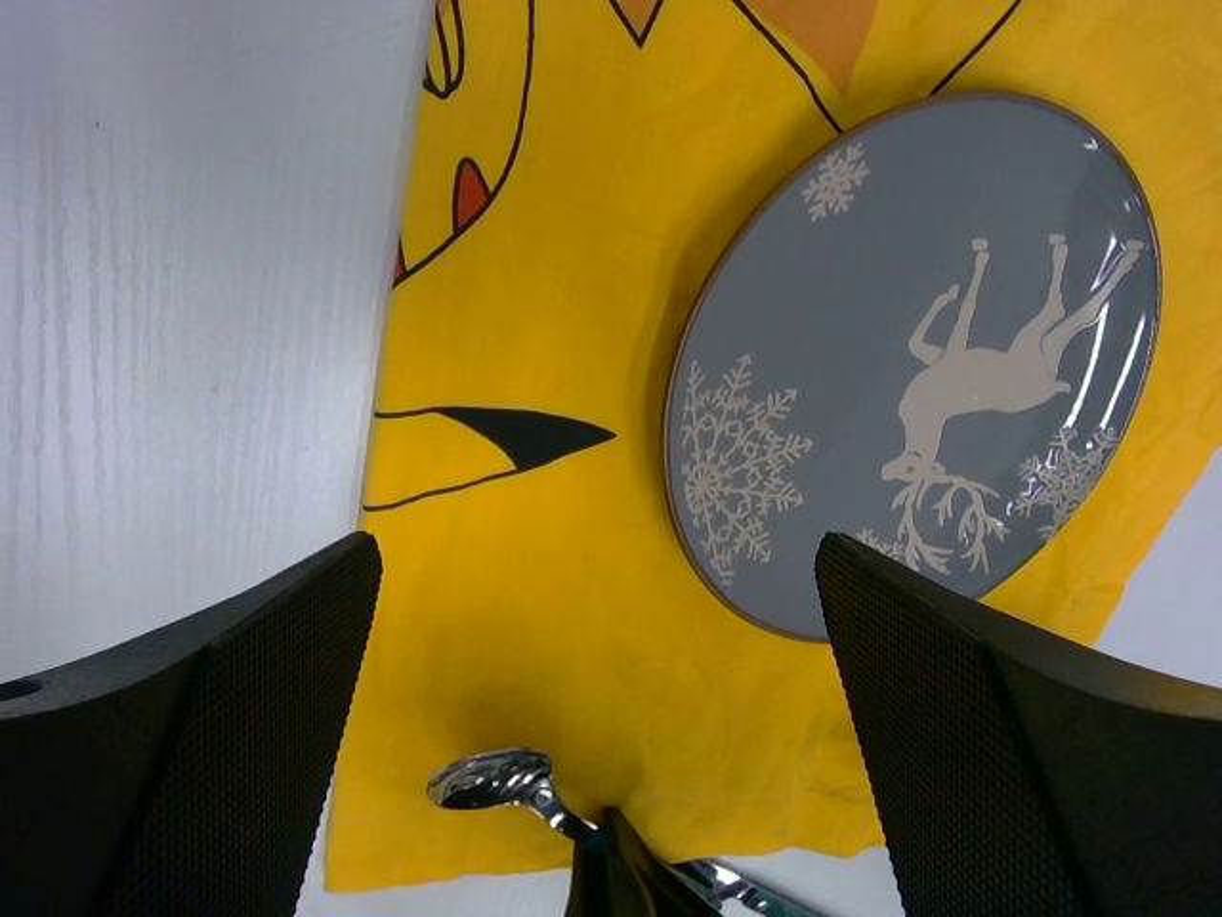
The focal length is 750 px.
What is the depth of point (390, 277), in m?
0.223
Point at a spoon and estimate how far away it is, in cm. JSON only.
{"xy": [516, 774], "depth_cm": 29.1}
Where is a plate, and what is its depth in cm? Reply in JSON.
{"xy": [919, 344], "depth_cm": 28.3}
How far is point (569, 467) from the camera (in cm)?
26.4
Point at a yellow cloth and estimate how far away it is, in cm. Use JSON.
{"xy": [548, 619], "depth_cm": 28.9}
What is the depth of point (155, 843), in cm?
7.8
